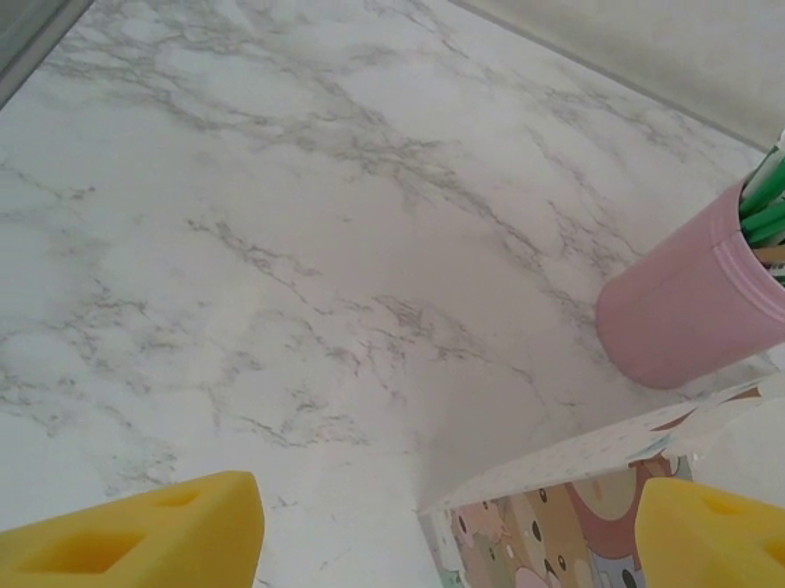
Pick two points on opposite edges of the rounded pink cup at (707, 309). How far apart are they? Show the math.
Physical span ≈ 9.5 cm
Opposite edges: (657, 246), (744, 356)
Apparent span = √((744 − 657)² + (356 − 246)²) = 140 px
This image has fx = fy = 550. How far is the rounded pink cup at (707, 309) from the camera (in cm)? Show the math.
Depth = focal length × physical span ÷ apparent span = 550 × 9.5 ÷ 140 = 37.3 cm
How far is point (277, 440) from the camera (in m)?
0.347
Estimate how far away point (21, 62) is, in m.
0.389
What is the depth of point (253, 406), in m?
0.349
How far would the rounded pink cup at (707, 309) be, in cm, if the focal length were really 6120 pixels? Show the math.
Depth = focal length × physical span ÷ apparent span = 6120 × 9.5 ÷ 140 = 415.3 cm
